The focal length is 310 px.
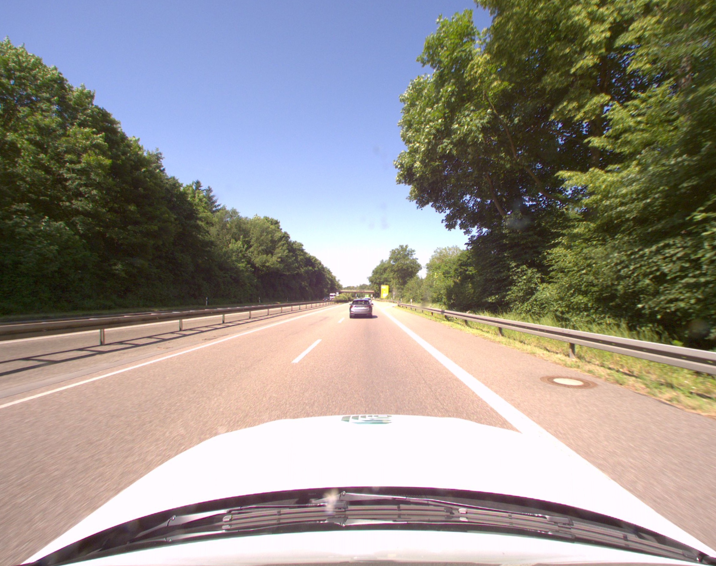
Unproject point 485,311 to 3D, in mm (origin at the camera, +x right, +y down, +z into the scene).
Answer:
(7121, 1580, 17253)

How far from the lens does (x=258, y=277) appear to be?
7228cm

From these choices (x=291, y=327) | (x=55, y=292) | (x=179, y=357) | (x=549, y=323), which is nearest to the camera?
(x=179, y=357)

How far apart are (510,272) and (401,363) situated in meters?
9.54

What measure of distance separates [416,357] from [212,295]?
46.8m

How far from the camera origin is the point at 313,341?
36.9 ft

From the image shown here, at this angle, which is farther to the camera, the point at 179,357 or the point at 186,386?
the point at 179,357

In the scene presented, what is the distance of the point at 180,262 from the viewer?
38.1 m

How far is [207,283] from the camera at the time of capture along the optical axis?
155 feet

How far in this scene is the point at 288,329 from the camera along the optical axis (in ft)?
50.4

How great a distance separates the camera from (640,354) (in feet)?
17.4

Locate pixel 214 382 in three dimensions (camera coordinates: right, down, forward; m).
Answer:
(-2.64, 1.82, 5.72)

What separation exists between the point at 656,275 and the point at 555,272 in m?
3.45

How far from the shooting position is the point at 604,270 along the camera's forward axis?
7.90m

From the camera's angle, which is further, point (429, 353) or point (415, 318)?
point (415, 318)

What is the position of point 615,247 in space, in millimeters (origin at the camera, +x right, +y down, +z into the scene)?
(6434, -870, 7750)

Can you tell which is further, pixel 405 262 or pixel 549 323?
pixel 405 262

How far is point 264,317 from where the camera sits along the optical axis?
2332cm

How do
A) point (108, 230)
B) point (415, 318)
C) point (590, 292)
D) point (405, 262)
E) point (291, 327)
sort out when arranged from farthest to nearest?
point (405, 262)
point (108, 230)
point (415, 318)
point (291, 327)
point (590, 292)

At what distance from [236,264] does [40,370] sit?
53.2 metres

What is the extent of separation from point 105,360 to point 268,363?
4.37 metres

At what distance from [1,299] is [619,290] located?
1255 inches

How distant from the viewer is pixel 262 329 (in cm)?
1539
